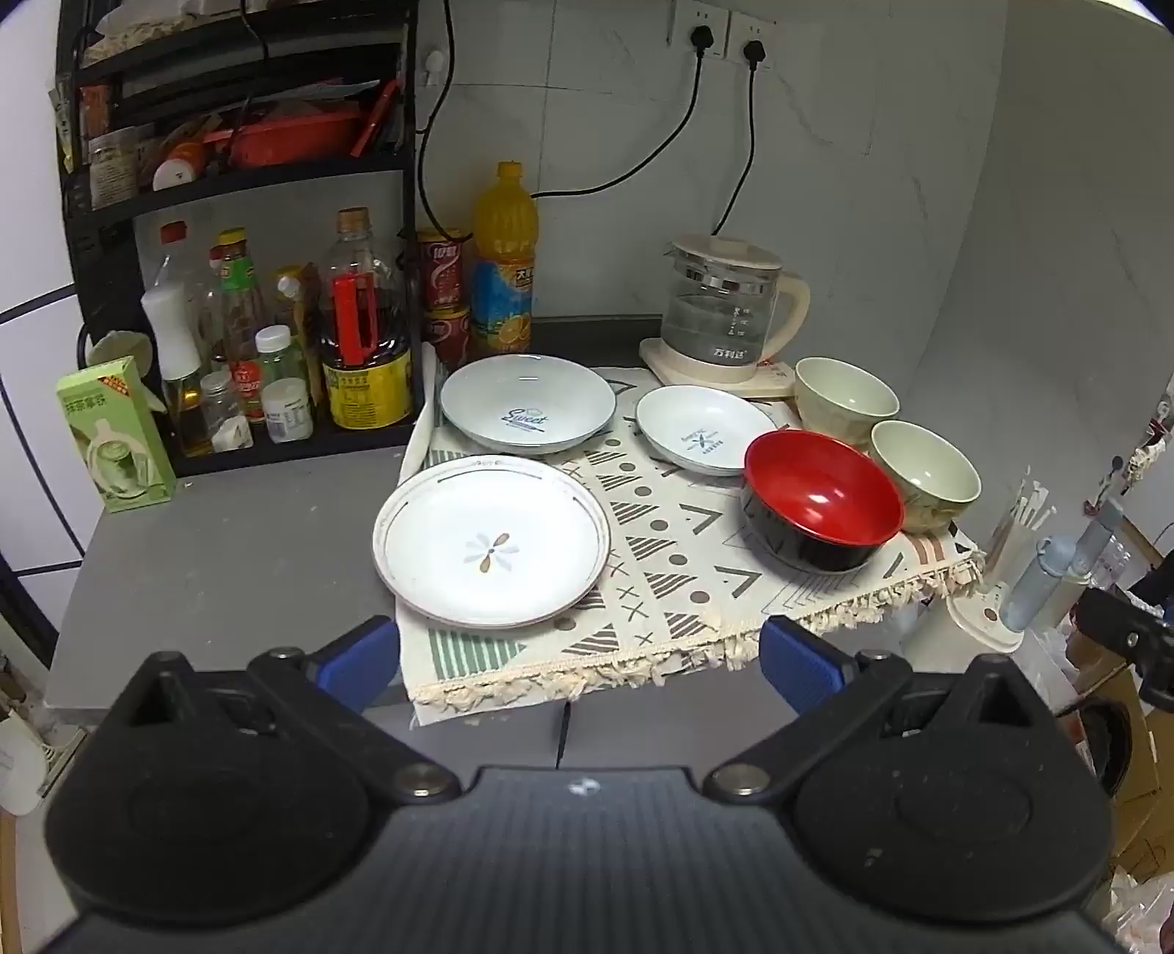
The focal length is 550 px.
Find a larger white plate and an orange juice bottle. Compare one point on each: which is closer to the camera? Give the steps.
Larger white plate: at (486, 541), depth ≈ 48.6 cm
Orange juice bottle: at (507, 213), depth ≈ 59.3 cm
Compare the depths: 48.6 < 59.3
Answer: larger white plate
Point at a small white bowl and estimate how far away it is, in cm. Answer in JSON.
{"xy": [703, 428], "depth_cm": 66.7}
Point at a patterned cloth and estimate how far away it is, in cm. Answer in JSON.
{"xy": [682, 597], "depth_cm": 46.4}
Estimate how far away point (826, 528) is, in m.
0.529
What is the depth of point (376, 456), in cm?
57.9
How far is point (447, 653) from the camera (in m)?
0.393
